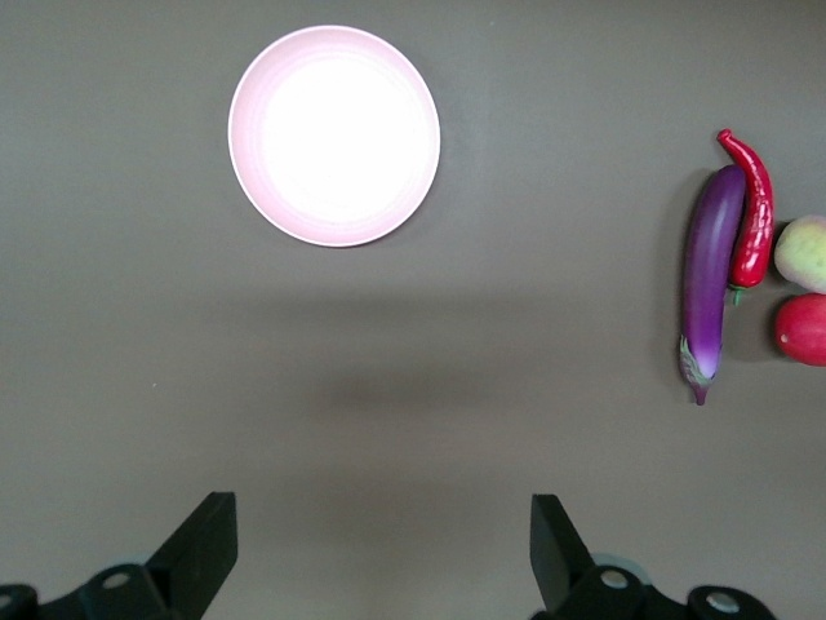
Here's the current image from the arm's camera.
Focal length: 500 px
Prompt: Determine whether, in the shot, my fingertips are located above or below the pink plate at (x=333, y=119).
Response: below

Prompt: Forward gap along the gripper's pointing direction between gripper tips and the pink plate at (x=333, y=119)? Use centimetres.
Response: roughly 33 centimetres

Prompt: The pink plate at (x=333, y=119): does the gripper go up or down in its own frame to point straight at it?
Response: up

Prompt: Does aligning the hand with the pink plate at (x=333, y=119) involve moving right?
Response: no

